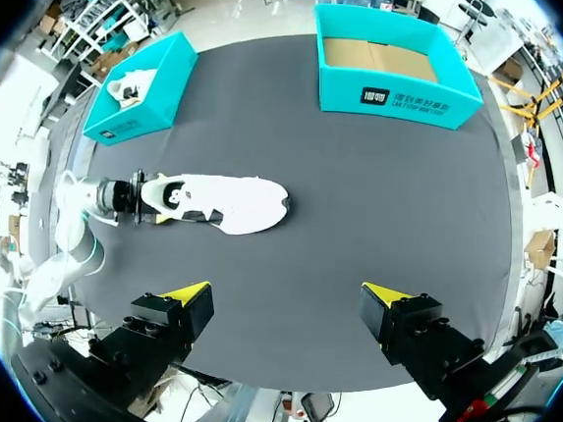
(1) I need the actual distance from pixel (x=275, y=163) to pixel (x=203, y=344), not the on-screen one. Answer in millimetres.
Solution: About 460 mm, straight-line.
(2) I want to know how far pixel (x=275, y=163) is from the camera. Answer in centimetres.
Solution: Pixel (x=275, y=163) sits about 42.2 cm away.
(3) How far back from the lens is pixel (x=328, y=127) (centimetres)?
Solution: Depth: 41.4 cm.
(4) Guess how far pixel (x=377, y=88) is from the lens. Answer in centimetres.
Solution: It's roughly 31.1 cm from the lens.
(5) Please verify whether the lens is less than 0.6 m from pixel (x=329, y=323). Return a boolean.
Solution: True
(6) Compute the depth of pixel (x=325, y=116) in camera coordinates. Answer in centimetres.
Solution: Around 41.8 cm.
